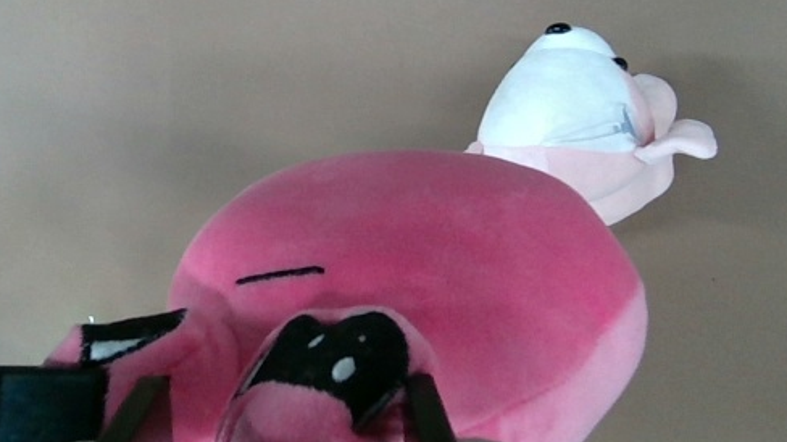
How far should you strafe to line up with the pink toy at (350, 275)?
1.8 cm right
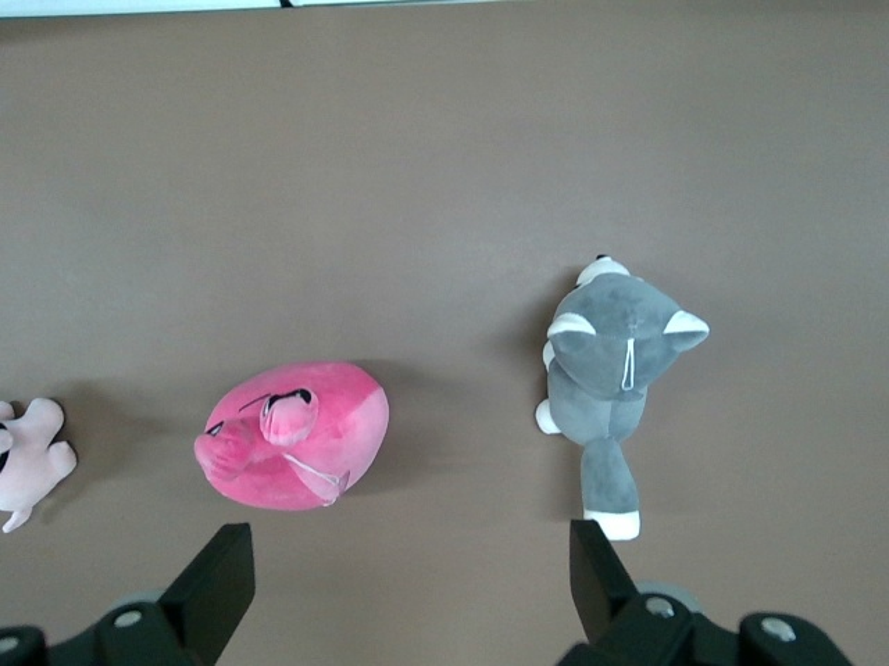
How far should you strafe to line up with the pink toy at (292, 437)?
11.3 cm left
